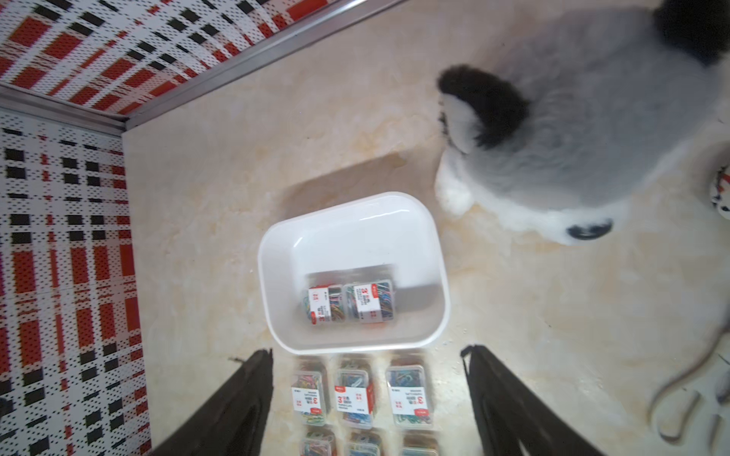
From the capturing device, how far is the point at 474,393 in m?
0.091

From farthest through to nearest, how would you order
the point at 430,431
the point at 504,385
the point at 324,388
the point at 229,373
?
the point at 229,373
the point at 324,388
the point at 430,431
the point at 504,385

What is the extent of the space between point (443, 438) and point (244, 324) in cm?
35.0

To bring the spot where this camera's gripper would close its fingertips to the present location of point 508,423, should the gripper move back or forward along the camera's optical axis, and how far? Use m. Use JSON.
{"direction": "back", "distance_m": 0.024}

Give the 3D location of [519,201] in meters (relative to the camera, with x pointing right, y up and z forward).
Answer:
(0.083, 0.012, 0.140)

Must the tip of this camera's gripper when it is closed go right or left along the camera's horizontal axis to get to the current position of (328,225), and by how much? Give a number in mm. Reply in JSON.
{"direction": "left", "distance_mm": 59}

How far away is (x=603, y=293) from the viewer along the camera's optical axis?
277 mm

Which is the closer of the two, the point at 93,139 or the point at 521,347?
the point at 521,347

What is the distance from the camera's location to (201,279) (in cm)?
48.5

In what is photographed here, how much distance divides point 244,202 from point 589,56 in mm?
462

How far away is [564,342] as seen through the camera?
0.948 feet

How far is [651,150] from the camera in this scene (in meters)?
0.109

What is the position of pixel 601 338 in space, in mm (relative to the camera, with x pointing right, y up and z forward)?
(254, -117, 278)

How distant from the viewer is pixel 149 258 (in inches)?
21.14

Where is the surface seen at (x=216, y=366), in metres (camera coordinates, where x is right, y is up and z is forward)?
(-0.280, -0.246, 0.473)

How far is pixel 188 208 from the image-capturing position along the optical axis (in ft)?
1.629

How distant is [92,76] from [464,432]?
0.819m

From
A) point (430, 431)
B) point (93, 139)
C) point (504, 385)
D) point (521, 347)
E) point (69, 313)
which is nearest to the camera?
point (504, 385)

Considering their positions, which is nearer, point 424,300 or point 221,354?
point 424,300

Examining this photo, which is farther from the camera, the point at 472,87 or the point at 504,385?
the point at 472,87

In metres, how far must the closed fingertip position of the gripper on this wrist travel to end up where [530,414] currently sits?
0.051

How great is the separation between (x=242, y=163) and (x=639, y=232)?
0.549 metres

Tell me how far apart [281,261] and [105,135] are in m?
0.563

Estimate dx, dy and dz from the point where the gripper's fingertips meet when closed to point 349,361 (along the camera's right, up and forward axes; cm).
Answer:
(-2.7, -14.0, 28.5)

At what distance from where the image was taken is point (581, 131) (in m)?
0.109

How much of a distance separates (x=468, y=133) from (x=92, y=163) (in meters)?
0.785

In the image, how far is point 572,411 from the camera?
287 millimetres
